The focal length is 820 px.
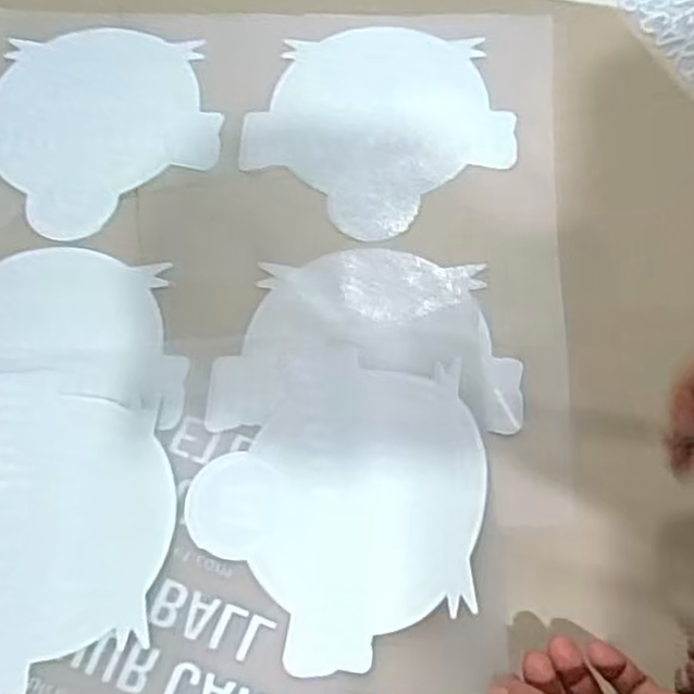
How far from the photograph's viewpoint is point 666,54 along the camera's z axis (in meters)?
0.627

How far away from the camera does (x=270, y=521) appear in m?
0.513

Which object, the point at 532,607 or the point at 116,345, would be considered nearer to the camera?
the point at 532,607

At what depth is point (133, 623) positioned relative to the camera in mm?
494

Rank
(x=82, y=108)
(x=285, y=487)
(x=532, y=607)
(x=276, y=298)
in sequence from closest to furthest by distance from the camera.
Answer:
(x=532, y=607) < (x=285, y=487) < (x=276, y=298) < (x=82, y=108)

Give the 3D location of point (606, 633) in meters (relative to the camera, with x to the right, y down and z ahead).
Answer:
(0.152, 0.168, 0.464)

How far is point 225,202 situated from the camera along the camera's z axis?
0.610 metres

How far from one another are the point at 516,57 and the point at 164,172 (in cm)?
28.3

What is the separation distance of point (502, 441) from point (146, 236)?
11.51 inches

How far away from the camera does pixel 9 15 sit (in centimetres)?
68.1

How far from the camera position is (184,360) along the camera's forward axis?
0.563 m

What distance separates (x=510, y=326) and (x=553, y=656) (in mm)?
219

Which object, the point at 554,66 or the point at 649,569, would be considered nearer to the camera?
the point at 649,569

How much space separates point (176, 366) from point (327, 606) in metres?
0.191

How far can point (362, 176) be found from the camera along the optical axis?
0.609 m

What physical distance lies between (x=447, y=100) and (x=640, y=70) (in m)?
0.152

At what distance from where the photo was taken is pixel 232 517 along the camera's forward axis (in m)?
0.517

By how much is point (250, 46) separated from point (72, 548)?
401mm

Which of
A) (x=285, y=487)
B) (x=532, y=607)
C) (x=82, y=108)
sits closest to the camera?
(x=532, y=607)

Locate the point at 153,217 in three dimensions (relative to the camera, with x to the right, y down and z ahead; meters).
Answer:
(-0.139, -0.094, 0.608)

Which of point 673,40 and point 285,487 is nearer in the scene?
point 285,487

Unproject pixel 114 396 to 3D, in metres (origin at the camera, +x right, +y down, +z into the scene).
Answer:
(-0.153, 0.033, 0.556)

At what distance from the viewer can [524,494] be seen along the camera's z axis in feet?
1.652
